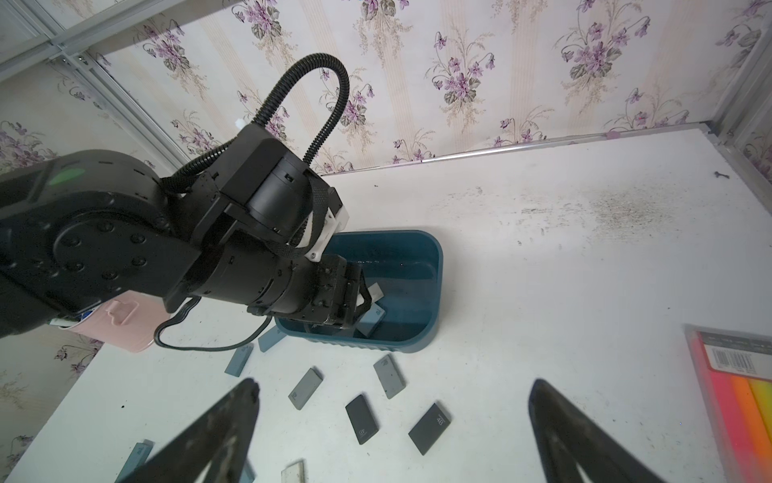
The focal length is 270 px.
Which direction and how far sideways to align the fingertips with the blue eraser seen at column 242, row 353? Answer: The left-right offset of the blue eraser seen at column 242, row 353 with respect to the end effector is 24 cm left.
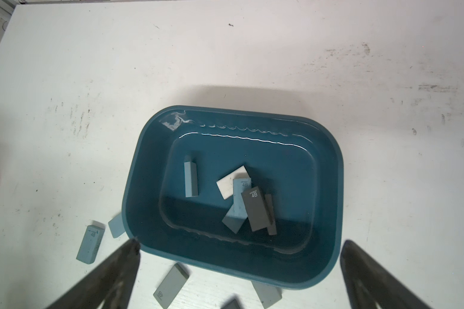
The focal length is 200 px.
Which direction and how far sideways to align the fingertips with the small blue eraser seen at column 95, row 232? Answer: The left-right offset of the small blue eraser seen at column 95, row 232 with respect to the end effector is 21 cm left.
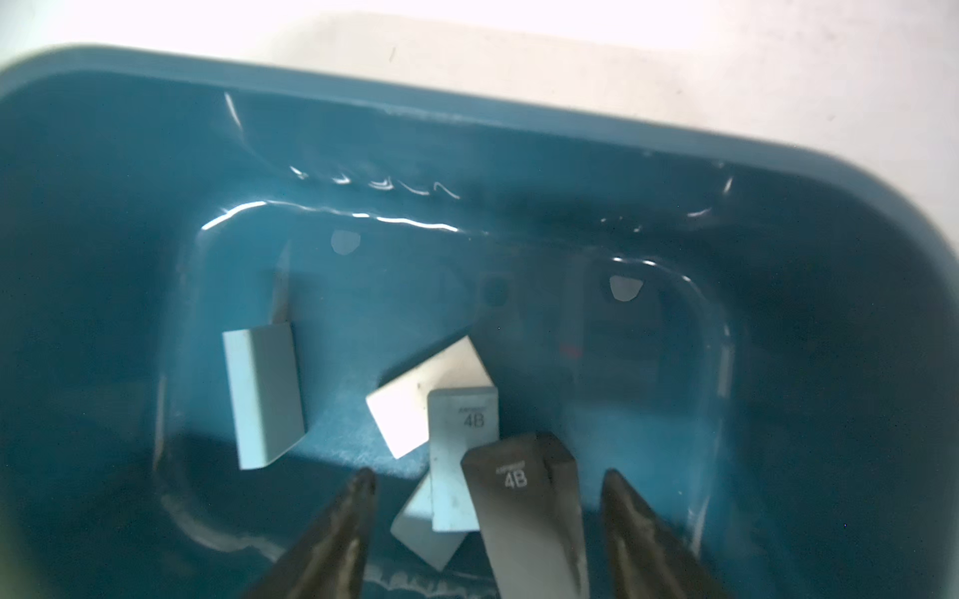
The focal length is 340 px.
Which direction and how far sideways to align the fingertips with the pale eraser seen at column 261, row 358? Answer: The left-right offset of the pale eraser seen at column 261, row 358 with respect to the end effector is 8 cm left.
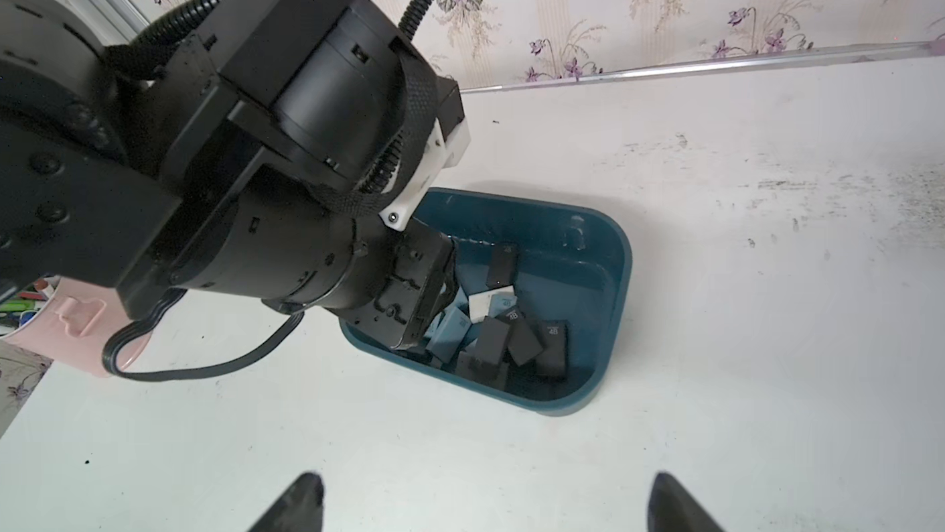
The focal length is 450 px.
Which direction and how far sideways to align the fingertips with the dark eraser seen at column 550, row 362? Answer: The left-right offset of the dark eraser seen at column 550, row 362 with respect to the end effector is 6 cm right.
